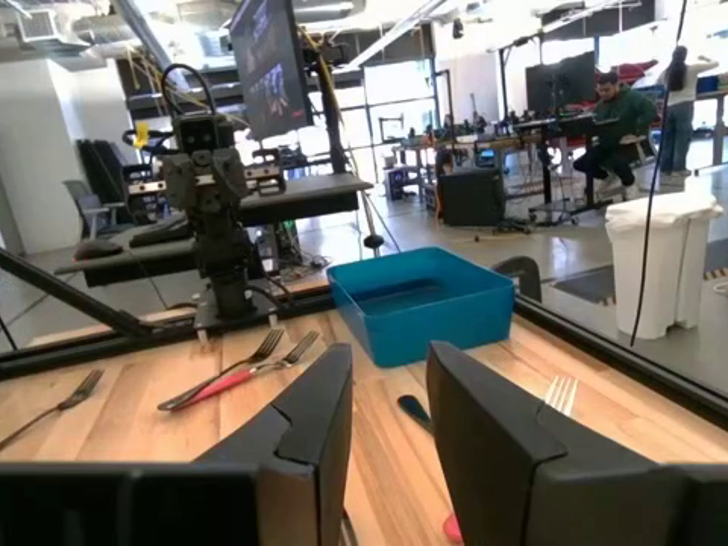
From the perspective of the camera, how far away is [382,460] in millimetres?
401

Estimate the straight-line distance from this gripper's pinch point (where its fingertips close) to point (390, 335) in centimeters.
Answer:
43.7

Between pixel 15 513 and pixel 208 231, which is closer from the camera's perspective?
pixel 15 513

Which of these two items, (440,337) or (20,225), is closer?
(440,337)

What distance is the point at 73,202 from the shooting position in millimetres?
4935

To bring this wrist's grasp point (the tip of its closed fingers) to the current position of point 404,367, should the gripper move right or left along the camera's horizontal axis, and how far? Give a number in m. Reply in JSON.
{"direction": "right", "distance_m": 0.038}

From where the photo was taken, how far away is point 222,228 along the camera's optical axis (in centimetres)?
69.1

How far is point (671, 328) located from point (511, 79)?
3384mm

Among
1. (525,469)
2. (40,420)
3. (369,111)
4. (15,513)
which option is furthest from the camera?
(369,111)

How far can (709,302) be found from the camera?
2535 millimetres

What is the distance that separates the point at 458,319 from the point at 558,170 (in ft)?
15.32

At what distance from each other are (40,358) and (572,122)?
418.4cm

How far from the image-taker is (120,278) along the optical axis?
3.761 ft

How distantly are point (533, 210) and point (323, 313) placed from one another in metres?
4.08

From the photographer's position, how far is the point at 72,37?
14.008 ft

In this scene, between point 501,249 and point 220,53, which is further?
point 220,53

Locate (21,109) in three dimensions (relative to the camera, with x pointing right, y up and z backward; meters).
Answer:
(-3.328, 1.587, -4.639)

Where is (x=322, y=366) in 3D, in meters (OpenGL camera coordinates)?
(-0.008, -0.017, -0.089)

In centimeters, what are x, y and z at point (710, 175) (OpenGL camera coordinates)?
(315.1, 89.0, -453.8)

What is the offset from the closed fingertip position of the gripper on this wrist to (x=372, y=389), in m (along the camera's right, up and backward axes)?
(0.001, -0.103, -0.407)

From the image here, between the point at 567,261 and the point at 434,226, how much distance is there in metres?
1.58

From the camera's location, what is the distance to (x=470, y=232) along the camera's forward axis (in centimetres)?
443.8

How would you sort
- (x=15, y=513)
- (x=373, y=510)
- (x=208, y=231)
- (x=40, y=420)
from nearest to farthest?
(x=15, y=513) → (x=373, y=510) → (x=40, y=420) → (x=208, y=231)

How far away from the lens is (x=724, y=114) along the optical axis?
4.27 meters

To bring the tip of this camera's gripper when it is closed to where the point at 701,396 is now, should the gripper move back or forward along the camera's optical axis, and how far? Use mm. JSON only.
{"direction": "forward", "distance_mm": 292}

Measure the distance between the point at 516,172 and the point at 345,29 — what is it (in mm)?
2200

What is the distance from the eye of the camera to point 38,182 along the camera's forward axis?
15.814 ft
